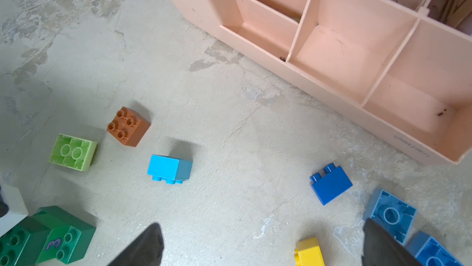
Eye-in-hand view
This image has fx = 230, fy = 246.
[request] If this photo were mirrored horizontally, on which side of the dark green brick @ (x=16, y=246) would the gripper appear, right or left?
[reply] left
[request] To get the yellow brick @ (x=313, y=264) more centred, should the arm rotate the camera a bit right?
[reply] yes
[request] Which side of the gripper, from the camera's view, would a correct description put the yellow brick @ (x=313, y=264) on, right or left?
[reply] right
